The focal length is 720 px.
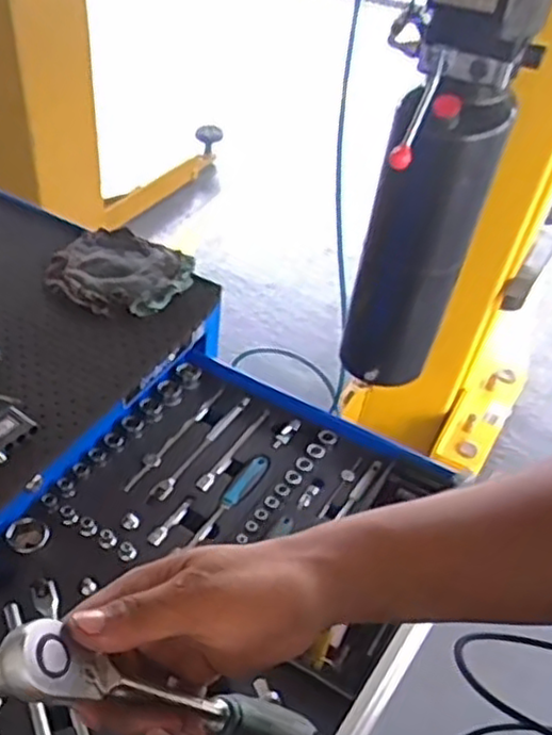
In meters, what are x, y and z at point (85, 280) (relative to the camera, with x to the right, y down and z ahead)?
(-0.224, -0.097, 0.858)

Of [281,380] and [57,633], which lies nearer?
[57,633]

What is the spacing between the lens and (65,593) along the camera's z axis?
647 millimetres

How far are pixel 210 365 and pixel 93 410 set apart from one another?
199 millimetres

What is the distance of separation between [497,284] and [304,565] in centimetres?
137.3

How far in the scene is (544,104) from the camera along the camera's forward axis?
1.30 meters

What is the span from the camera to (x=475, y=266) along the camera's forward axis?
1.58 meters

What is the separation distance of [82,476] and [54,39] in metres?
1.53

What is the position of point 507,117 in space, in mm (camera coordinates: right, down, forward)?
(323, -343, 1205)

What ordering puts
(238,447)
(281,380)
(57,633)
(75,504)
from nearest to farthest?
(57,633) → (75,504) → (238,447) → (281,380)

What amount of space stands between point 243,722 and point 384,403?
1.49 meters

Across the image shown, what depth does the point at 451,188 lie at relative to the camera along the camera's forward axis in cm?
126.4

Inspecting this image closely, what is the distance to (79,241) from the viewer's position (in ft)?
2.98

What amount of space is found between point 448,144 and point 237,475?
0.67 metres

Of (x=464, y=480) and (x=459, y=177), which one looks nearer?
(x=464, y=480)

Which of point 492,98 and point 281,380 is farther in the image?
point 281,380

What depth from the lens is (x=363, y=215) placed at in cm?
250.8

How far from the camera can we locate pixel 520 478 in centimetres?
40.6

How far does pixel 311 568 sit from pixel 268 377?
165.9 centimetres

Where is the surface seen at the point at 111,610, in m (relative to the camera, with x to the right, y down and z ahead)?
(-0.073, 0.108, 0.301)

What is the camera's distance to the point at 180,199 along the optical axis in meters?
2.87

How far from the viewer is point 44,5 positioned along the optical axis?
6.011 feet

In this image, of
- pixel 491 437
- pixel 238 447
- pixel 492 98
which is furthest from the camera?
pixel 491 437
